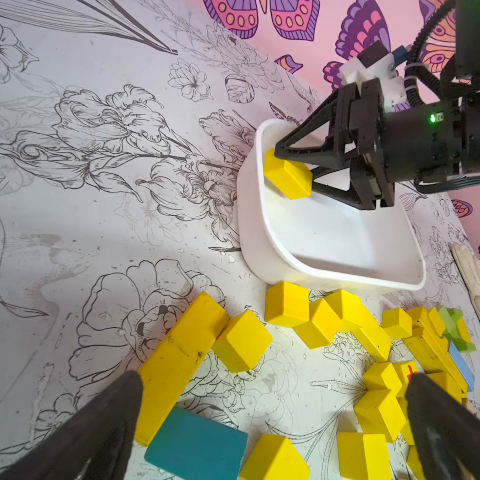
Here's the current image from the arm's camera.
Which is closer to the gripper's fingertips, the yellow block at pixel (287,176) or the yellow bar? The yellow bar
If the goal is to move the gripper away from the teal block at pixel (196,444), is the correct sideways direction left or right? Right
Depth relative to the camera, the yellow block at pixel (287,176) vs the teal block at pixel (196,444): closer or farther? Farther
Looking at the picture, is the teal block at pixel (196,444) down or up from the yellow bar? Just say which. Down
